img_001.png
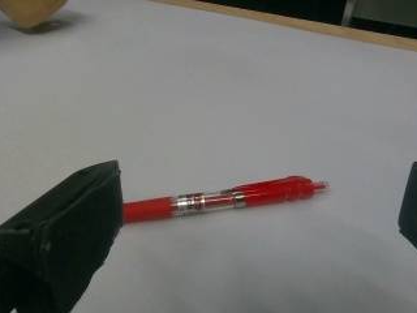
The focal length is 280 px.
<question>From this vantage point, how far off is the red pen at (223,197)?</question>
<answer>0.168 m.</answer>
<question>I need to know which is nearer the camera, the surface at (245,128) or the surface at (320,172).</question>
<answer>The surface at (320,172).</answer>
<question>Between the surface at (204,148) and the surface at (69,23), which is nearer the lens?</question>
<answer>The surface at (204,148).</answer>
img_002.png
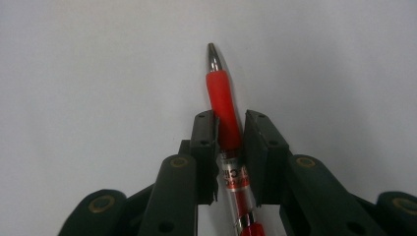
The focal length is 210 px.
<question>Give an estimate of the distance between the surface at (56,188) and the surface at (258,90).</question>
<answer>0.121 m.</answer>
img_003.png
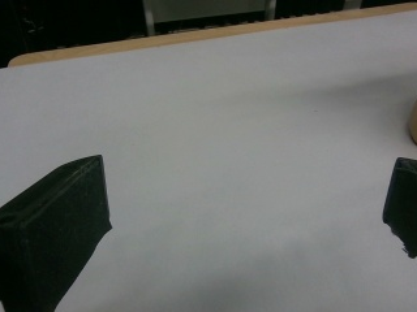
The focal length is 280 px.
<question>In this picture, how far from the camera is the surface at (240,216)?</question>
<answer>0.180 m.</answer>
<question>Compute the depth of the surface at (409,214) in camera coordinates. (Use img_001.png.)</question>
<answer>0.080 m.</answer>
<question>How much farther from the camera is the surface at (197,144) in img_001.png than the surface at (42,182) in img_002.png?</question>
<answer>0.101 m.</answer>
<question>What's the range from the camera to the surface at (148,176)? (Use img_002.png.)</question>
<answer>0.113 m.</answer>
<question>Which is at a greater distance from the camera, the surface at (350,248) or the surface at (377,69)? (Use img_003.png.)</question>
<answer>The surface at (377,69).</answer>
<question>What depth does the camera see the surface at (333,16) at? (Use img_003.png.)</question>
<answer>0.530 m.</answer>
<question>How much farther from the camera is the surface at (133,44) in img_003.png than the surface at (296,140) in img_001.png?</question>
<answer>0.235 m.</answer>
